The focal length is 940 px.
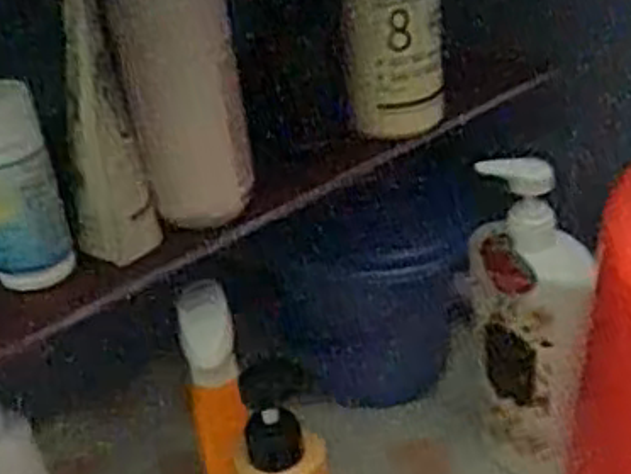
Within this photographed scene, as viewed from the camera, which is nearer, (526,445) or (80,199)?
(80,199)

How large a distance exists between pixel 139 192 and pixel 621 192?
0.289 metres

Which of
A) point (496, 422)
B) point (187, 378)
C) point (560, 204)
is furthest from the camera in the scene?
point (496, 422)

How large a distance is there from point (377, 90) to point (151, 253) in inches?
7.71

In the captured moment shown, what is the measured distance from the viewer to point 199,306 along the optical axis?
597 millimetres

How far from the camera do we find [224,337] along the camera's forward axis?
0.621 m

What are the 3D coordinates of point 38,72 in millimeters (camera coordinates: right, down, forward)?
(-156, -92, 529)

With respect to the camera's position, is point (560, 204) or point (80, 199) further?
point (560, 204)

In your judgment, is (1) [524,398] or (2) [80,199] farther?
(1) [524,398]

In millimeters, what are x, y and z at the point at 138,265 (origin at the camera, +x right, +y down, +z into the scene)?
(-110, 18, 585)

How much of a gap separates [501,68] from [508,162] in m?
0.069

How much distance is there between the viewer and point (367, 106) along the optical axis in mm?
670

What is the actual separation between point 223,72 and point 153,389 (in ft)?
0.730

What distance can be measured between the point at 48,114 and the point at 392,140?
0.263 metres

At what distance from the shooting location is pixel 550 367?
75.2 cm

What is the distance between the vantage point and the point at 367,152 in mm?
706

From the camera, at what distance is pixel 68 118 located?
539mm

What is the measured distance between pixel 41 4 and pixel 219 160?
0.258 meters

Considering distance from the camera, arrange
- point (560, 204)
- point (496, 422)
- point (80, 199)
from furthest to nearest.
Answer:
point (496, 422)
point (560, 204)
point (80, 199)

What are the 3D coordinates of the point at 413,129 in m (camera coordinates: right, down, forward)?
(0.072, -0.079, 0.696)

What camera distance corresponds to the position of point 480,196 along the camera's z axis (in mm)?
741

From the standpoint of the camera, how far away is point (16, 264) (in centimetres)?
55.1

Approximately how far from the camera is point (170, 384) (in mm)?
642
